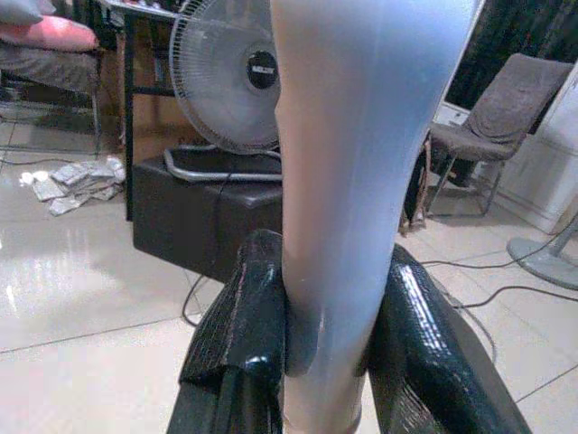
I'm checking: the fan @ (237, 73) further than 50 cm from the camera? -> yes
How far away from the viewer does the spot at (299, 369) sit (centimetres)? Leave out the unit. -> 7.4
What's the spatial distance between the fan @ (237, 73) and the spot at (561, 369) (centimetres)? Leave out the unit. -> 125.5
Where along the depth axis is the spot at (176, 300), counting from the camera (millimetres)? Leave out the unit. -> 982
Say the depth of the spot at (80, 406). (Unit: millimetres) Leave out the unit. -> 718
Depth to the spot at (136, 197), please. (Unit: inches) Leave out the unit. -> 40.6
